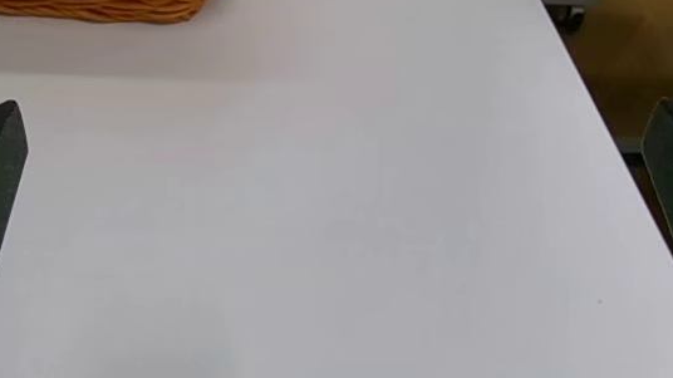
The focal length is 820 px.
the spot at <271, 5> or the spot at <123, 133> farther away	The spot at <271, 5>
the spot at <78, 70> or the spot at <379, 366> farther away	The spot at <78, 70>
the spot at <350, 217> or the spot at <29, 226> farther away	The spot at <350, 217>
lens-to-spot at <107, 216> distance	13 inches
